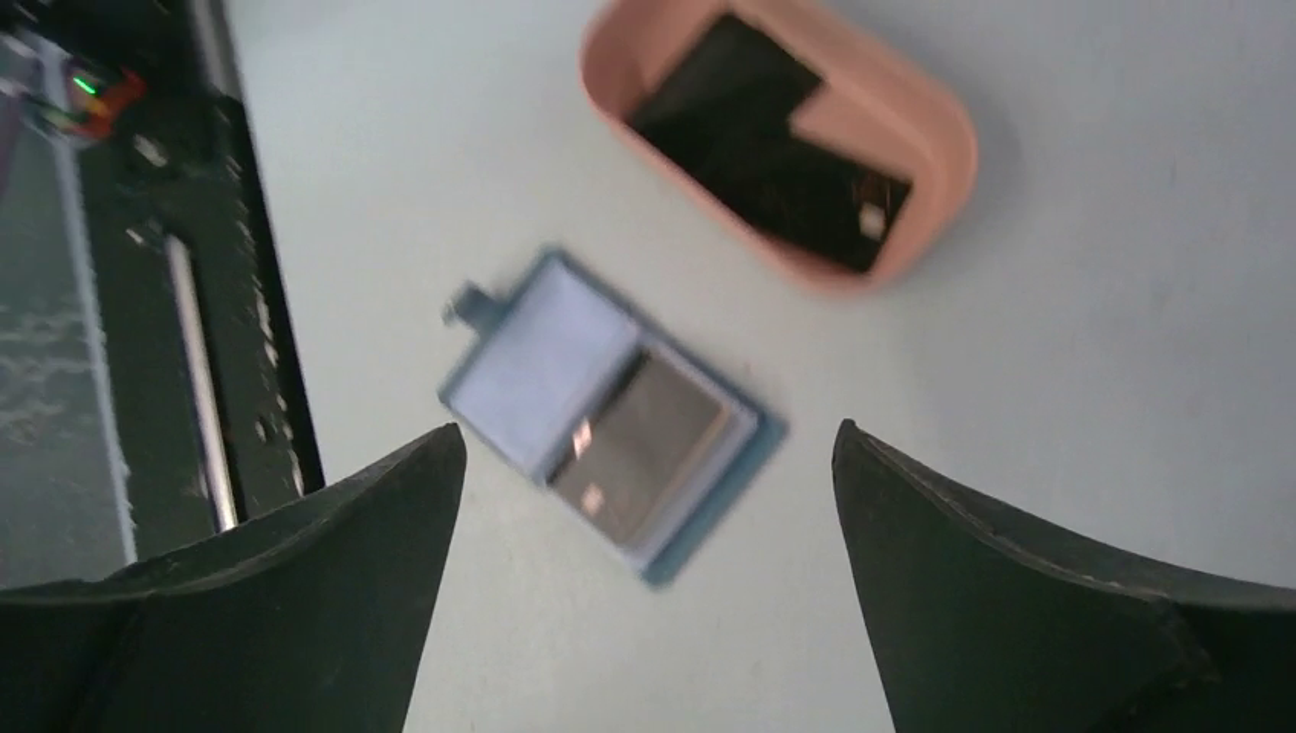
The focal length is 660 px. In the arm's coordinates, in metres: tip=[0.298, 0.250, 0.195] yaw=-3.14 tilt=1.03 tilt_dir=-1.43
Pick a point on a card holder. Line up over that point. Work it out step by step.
Card holder: pixel (605, 437)
Spot straight below the gripper: (725, 444)
Offset right in the picture ≈ -0.059 m
Offset up in the picture ≈ 0.003 m
Picture right, in the arm's axes = (cos(yaw), sin(yaw)) = (cos(-3.14), sin(-3.14)) = (-1.000, -0.002)
Picture up, in the arm's axes = (-sin(yaw), cos(yaw)) = (0.002, -1.000)
Move = offset right * picture right + offset up * picture up = -0.059 * (-1.000, -0.002) + 0.003 * (0.002, -1.000) = (0.059, -0.003) m
Target = tip + move = (0.298, 0.250) + (0.059, -0.003) = (0.357, 0.247) m
Length of the move = sqrt(0.059^2 + (-0.003)^2) = 0.059 m
Lined up before moving (within 0.02 m)? 0.059 >= 0.02, so no
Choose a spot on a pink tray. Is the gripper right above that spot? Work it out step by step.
Pink tray: pixel (948, 139)
Spot straight below the gripper: (725, 444)
Offset right in the picture ≈ 0.104 m
Offset up in the picture ≈ 0.137 m
Picture right, in the arm's axes = (cos(yaw), sin(yaw)) = (cos(-3.14), sin(-3.14)) = (-1.000, -0.002)
Picture up, in the arm's axes = (-sin(yaw), cos(yaw)) = (0.002, -1.000)
Move = offset right * picture right + offset up * picture up = 0.104 * (-1.000, -0.002) + 0.137 * (0.002, -1.000) = (-0.104, -0.137) m
Target = tip + move = (0.298, 0.250) + (-0.104, -0.137) = (0.194, 0.113) m
Length of the move = sqrt((-0.104)^2 + (-0.137)^2) = 0.172 m
Lined up (within 0.02 m)? 0.172 >= 0.02, so no
